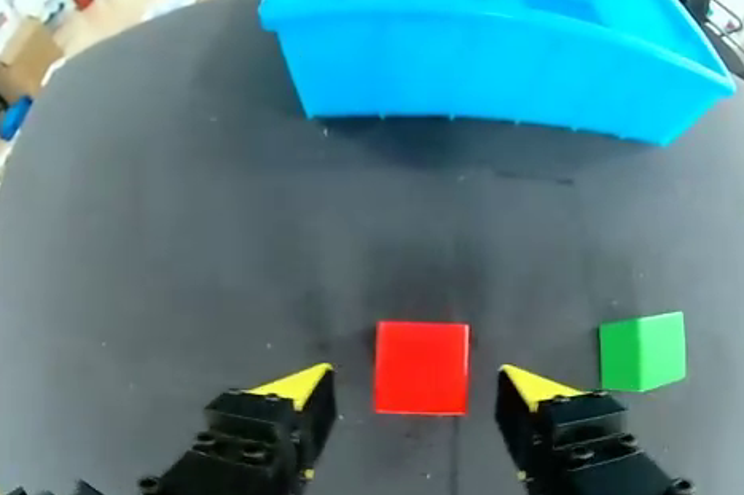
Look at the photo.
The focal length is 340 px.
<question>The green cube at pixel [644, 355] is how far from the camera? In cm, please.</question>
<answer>10.3 centimeters</answer>
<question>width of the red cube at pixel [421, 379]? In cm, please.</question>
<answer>2.9 centimeters</answer>
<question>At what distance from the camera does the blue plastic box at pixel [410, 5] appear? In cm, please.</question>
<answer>9.4 centimeters</answer>
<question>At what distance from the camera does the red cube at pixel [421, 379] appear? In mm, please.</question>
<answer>99 millimeters</answer>
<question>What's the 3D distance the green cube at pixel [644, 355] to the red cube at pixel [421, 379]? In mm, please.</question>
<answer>87 millimeters</answer>
